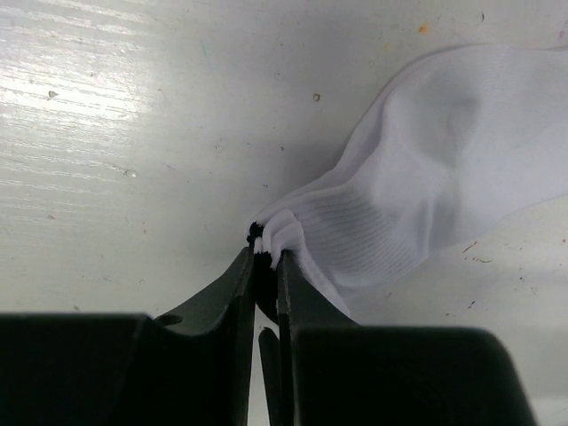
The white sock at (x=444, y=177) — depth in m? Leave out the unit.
0.159
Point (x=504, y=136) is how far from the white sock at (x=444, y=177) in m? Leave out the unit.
0.031
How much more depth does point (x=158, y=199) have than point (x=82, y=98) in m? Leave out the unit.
0.025
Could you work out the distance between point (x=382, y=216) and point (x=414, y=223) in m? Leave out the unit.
0.020
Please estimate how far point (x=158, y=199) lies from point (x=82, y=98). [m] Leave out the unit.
0.044
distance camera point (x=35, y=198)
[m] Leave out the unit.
0.128
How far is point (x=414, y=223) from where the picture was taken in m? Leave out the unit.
0.167
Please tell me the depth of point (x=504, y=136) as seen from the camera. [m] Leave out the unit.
0.153
